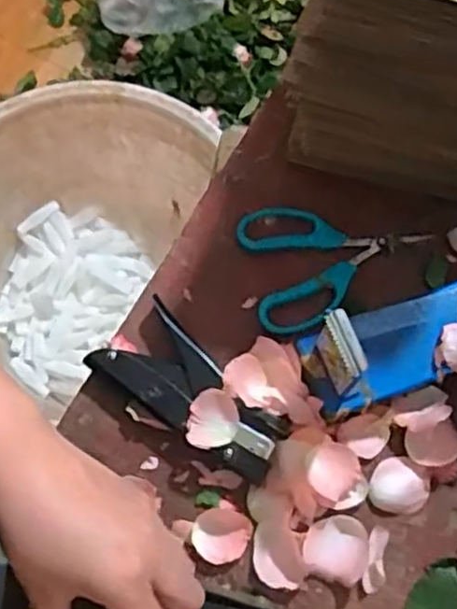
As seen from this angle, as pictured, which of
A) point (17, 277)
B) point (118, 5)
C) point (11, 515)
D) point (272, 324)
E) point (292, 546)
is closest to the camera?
point (11, 515)

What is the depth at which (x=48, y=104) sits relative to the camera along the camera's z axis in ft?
3.956

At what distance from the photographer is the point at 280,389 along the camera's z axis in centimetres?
54.0

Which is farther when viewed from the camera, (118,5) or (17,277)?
(118,5)

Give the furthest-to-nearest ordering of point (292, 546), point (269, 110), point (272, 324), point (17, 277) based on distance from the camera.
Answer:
point (17, 277) → point (269, 110) → point (272, 324) → point (292, 546)

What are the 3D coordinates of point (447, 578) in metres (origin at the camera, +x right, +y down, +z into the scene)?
(0.149, 0.186, 0.512)

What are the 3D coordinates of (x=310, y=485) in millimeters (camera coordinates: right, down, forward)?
(57, 126, 522)

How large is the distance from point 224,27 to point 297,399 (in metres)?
1.247

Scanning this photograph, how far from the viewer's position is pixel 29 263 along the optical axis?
1.409m

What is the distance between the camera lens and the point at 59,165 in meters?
1.310

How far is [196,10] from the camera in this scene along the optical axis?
1.553 m

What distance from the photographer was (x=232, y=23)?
1586 mm

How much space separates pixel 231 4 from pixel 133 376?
1.263m

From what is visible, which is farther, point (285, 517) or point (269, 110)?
point (269, 110)

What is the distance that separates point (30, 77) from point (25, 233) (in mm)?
483

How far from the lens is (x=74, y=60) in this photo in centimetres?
165.9

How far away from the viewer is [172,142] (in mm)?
1243

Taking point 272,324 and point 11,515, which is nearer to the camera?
point 11,515

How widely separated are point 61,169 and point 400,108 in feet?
2.983

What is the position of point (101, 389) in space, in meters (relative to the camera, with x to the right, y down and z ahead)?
(-0.096, 0.064, 0.554)

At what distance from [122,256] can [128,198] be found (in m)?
0.142

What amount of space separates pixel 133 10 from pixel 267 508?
1.312 metres

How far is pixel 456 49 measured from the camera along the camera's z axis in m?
0.448
